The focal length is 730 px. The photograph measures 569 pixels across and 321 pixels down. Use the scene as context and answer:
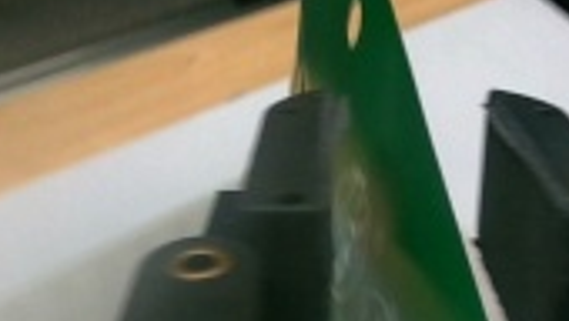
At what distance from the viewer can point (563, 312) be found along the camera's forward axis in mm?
82

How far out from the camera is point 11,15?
56.58 inches

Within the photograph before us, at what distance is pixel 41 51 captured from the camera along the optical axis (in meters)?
1.383

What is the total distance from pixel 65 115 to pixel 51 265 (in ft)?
0.377

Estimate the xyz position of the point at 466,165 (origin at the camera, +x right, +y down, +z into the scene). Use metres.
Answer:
(0.106, 0.003, 0.411)

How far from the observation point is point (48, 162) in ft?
1.286

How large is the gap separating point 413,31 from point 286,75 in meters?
0.100

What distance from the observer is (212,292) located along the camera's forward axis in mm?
72

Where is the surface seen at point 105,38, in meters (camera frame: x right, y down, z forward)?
(-0.335, -0.231, 1.428)

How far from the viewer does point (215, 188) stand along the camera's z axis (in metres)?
0.378

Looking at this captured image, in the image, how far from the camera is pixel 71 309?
281 millimetres

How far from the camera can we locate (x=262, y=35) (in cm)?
48.5

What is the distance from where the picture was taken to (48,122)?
0.415 meters

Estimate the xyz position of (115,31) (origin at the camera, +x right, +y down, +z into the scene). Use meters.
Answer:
(-0.320, -0.247, 1.444)
